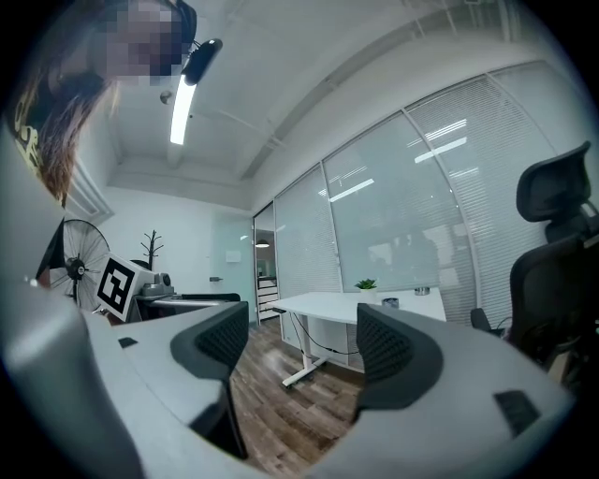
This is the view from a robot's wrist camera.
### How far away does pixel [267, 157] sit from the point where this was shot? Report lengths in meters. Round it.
2.77 m

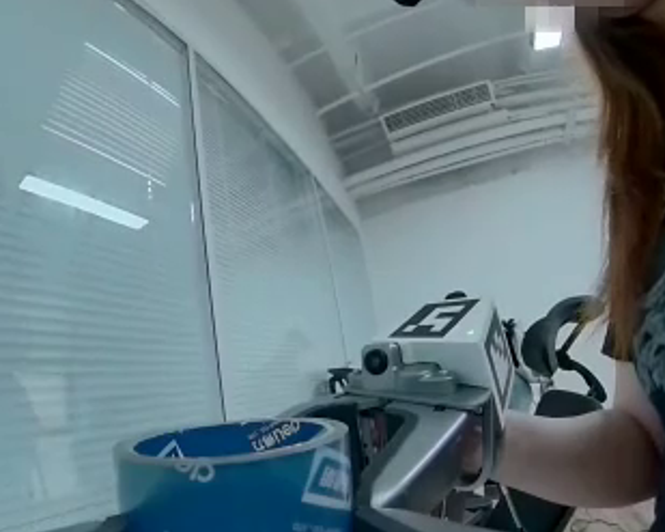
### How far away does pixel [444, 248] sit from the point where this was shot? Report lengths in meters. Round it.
2.98 m

